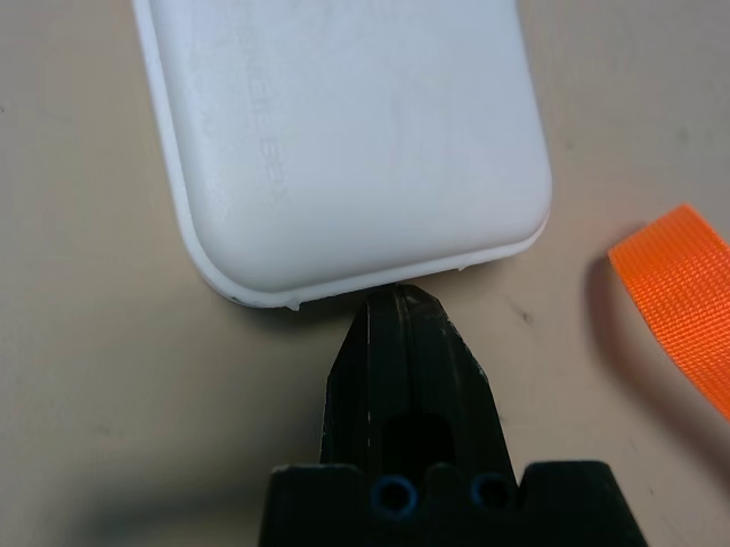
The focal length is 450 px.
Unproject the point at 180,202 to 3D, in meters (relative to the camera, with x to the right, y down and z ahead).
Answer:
(-0.040, -0.016, 0.101)

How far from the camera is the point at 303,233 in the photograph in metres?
0.092

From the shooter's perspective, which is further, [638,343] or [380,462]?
[638,343]

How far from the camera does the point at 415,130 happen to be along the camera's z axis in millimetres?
98

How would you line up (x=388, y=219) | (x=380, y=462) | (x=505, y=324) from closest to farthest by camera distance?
(x=380, y=462), (x=388, y=219), (x=505, y=324)

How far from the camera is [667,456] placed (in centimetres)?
14.4

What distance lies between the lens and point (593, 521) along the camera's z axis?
5.5 cm

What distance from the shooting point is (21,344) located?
9.3 centimetres

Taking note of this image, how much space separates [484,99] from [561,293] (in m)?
0.069

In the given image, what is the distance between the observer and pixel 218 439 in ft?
0.336

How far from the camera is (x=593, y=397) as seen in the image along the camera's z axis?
0.454 feet

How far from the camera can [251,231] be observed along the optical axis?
9.0 centimetres

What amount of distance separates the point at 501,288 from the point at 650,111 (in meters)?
0.096

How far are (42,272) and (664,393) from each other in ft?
0.597

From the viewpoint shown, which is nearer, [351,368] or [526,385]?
[351,368]

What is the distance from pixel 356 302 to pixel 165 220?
0.051m

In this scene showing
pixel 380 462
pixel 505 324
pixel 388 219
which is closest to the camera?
pixel 380 462

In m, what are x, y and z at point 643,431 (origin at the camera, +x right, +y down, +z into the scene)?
(0.091, 0.051, 0.143)

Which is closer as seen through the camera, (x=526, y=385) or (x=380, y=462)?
(x=380, y=462)

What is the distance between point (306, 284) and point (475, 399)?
0.041m

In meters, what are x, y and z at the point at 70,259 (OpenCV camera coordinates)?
(-0.063, -0.003, 0.099)

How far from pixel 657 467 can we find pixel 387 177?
0.130 metres

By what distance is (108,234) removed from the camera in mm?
102
